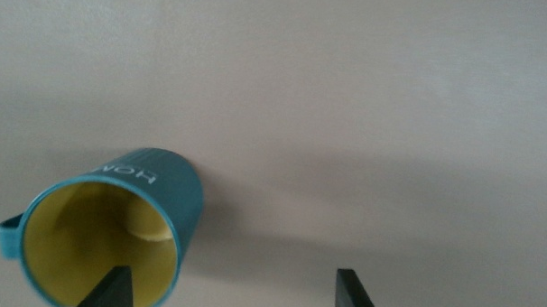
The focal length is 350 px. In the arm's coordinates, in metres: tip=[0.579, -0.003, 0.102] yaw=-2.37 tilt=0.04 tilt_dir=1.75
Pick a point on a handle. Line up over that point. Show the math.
Handle: pixel (8, 238)
Going straight down, the gripper lands at: (248, 206)
Offset right in the image ≈ -0.132 m
Offset up in the image ≈ 0.006 m, after correcting for the viewing angle (in raw pixels, the point is below the landing spot)
Image right, in the arm's axes = (cos(yaw), sin(yaw)) = (cos(-2.37), sin(-2.37)) = (-0.717, -0.697)
Image up, in the arm's axes = (-sin(yaw), cos(yaw)) = (0.697, -0.717)
Move = offset right × image right + offset up × image up = -0.132 × (-0.717, -0.697) + 0.006 × (0.697, -0.717) = (0.099, 0.088) m
New position = tip + move = (0.579, -0.003) + (0.099, 0.088) = (0.678, 0.085) m
Length of the move = √(0.099² + 0.088²) = 0.132 m
Lined up to begin with (within 0.02 m)? 0.132 ≥ 0.02, so no
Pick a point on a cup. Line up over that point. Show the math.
Cup: pixel (130, 211)
Going straight down, the gripper lands at: (248, 206)
Offset right in the image ≈ -0.090 m
Offset up in the image ≈ -0.003 m
Image right, in the arm's axes = (cos(yaw), sin(yaw)) = (cos(-2.37), sin(-2.37)) = (-0.717, -0.697)
Image up, in the arm's axes = (-sin(yaw), cos(yaw)) = (0.697, -0.717)
Move = offset right × image right + offset up × image up = -0.090 × (-0.717, -0.697) + (-0.003) × (0.697, -0.717) = (0.062, 0.065) m
New position = tip + move = (0.579, -0.003) + (0.062, 0.065) = (0.641, 0.062) m
Length of the move = √(0.062² + 0.065²) = 0.090 m
Lined up to begin with (within 0.02 m)? 0.090 ≥ 0.02, so no
